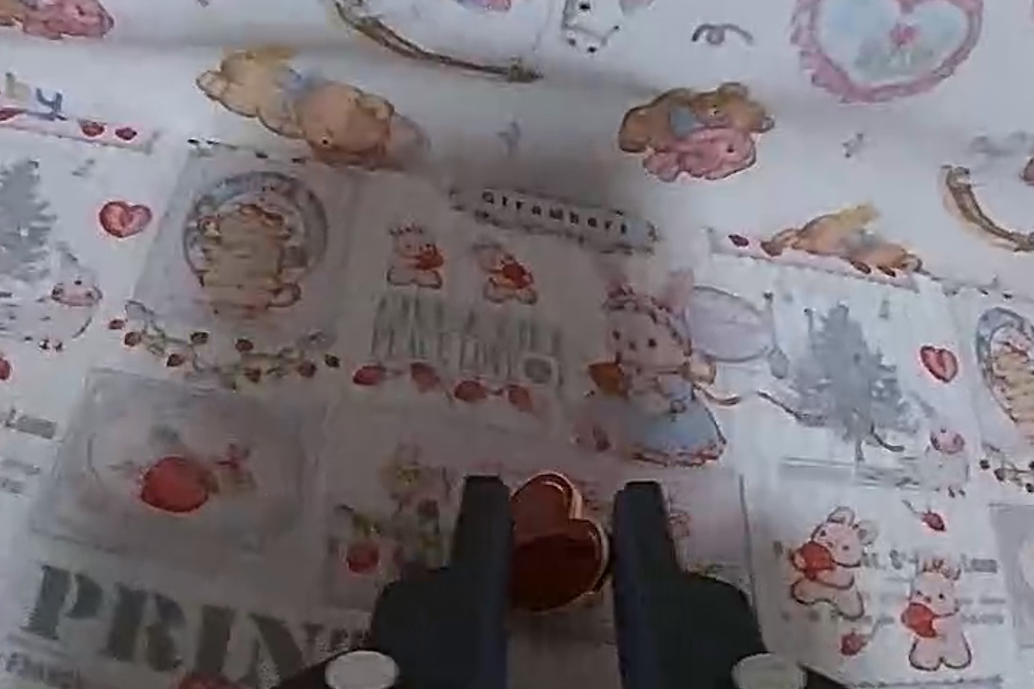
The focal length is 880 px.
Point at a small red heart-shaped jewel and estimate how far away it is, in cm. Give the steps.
Position in the image: (555, 541)
Endpoints: (559, 473), (559, 609)
Apparent span = 609 - 473 = 136 px
Actual span ~ 2.0 cm
Distance from the camera = focal length * actual span / apparent span = 880 * 2.0 / 136 = 12.9 cm
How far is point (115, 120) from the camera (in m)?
0.168
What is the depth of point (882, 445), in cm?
16.8
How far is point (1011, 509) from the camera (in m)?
0.166
